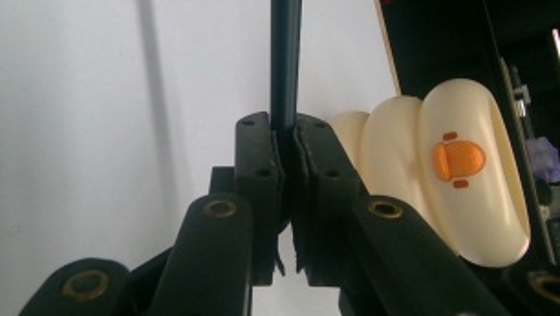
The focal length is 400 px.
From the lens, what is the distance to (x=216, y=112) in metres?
0.184

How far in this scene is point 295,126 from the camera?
0.104m

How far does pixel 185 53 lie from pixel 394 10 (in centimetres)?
189.3

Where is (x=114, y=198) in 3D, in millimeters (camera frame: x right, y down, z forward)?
(-56, 14, 132)

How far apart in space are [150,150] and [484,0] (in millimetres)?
1137

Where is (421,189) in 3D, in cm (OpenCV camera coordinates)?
(6.8, 1.5, 19.9)

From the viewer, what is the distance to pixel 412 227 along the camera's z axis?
0.069 m

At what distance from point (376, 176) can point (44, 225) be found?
153mm

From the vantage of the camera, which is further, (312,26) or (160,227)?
(312,26)

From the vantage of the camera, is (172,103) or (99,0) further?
(172,103)

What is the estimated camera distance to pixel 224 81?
0.634 feet

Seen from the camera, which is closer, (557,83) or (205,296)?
(205,296)

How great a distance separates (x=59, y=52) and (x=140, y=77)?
3.2cm

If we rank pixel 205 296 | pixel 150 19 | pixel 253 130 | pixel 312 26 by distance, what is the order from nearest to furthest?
pixel 205 296
pixel 253 130
pixel 150 19
pixel 312 26

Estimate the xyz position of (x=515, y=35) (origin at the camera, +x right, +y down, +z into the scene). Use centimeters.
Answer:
(82.3, -43.3, 144.0)

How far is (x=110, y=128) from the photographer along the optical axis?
136 millimetres

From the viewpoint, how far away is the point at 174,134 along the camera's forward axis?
0.160m

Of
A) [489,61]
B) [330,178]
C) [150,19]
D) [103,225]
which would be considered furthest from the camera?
[489,61]

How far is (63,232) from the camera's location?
11.5 cm

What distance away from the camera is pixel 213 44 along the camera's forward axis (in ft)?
0.629

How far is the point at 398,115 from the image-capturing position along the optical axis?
0.719 feet

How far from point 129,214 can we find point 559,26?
64.89 inches

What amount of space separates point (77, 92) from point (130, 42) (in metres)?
0.033
